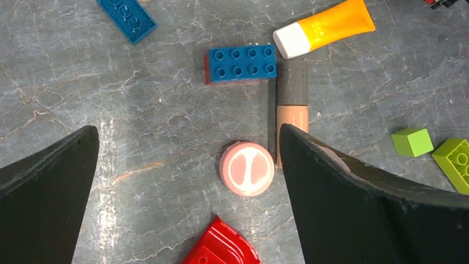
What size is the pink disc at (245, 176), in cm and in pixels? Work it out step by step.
Real size ≈ 5.3 cm
Opposite edges: (244, 196), (249, 142)
Apparent size = sqrt((249 - 244)^2 + (196 - 142)^2) = 54 px
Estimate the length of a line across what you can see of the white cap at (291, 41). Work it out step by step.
Real size ≈ 3.3 cm
Opposite edges: (285, 27), (298, 55)
Apparent size = sqrt((298 - 285)^2 + (55 - 27)^2) = 31 px
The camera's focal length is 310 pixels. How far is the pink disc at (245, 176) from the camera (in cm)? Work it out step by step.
Depth = focal length * real size / apparent size = 310 * 5.3 / 54 = 30.4 cm
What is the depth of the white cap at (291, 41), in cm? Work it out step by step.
Depth = focal length * real size / apparent size = 310 * 3.3 / 31 = 33.0 cm
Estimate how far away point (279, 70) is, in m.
0.327
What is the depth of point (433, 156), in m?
0.353
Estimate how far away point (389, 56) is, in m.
0.362
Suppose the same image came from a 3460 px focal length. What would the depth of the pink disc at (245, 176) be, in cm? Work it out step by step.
Depth = focal length * real size / apparent size = 3460 * 5.3 / 54 = 339.6 cm
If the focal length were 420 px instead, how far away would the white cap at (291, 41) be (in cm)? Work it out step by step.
Depth = focal length * real size / apparent size = 420 * 3.3 / 31 = 44.7 cm
